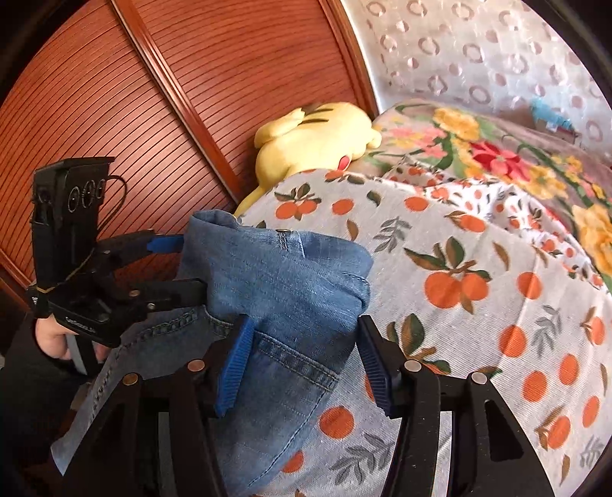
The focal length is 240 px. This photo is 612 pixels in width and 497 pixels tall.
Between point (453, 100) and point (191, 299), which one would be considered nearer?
point (191, 299)

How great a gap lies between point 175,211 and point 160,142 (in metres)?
0.185

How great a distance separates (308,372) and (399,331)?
91 mm

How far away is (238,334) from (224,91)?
65.6cm

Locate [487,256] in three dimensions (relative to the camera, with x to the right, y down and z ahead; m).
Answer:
(0.174, -0.004, 0.175)

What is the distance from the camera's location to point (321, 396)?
110mm

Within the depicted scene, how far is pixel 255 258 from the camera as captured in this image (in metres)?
0.137

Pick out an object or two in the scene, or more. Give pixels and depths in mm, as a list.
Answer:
- jeans (291, 275): 128 mm
- ribbed wooden panel (153, 95): 374 mm

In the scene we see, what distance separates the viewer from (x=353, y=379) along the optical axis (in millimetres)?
160

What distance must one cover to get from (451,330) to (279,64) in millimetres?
801

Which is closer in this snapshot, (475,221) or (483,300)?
(483,300)

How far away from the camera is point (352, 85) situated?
785 millimetres

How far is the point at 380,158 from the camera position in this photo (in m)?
0.619

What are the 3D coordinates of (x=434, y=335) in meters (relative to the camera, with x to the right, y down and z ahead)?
(0.102, 0.058, 0.158)

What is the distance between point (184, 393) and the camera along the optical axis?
0.060 m

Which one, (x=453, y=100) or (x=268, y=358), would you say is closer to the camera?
(x=268, y=358)

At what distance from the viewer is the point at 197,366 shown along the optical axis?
75mm

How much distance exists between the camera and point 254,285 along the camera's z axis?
0.130 meters
